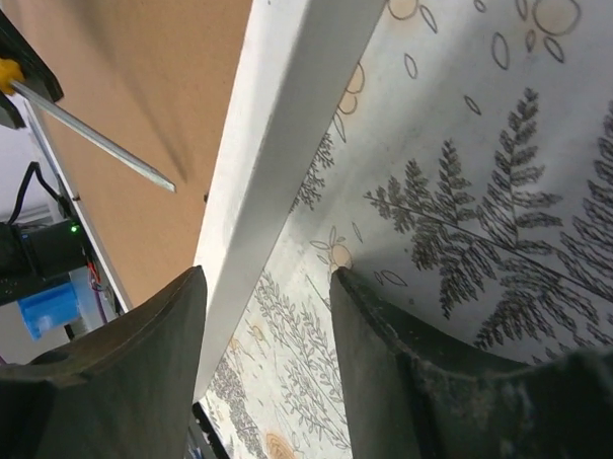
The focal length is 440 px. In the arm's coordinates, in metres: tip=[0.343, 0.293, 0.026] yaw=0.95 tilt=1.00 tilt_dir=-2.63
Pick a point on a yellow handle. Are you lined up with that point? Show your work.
Yellow handle: at (1, 69)
Spot straight below the gripper: (316, 253)
Gap right in the picture ≈ -0.131 m
Gap up in the picture ≈ 0.055 m
Picture right, in the arm's axes = (cos(yaw), sin(yaw)) = (cos(0.95), sin(0.95)) = (0.582, 0.813)
Picture up, in the arm's axes = (-sin(yaw), cos(yaw)) = (-0.813, 0.582)
Move = gap right · picture right + gap up · picture up = -0.131 · (0.582, 0.813) + 0.055 · (-0.813, 0.582) = (-0.121, -0.074) m
Goal = tip + move = (0.343, 0.293) + (-0.121, -0.074) = (0.222, 0.219) m
Length of the move = √((-0.121)² + (-0.074)²) = 0.142 m
Lined up (within 0.02 m)? 0.142 ≥ 0.02, so no
